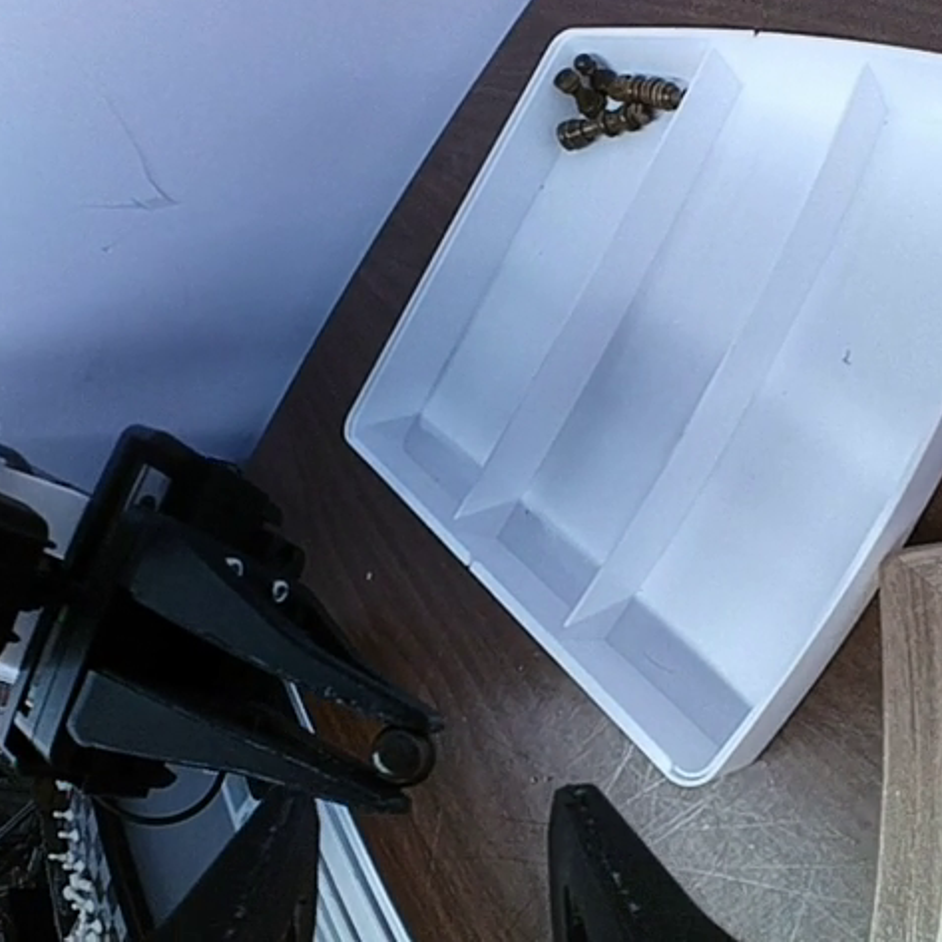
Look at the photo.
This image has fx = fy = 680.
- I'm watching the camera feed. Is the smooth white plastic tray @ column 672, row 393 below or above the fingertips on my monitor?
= above
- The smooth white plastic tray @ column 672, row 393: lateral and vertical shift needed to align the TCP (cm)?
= right: 10.3, up: 0.4
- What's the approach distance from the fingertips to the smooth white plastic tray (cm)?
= 19.8
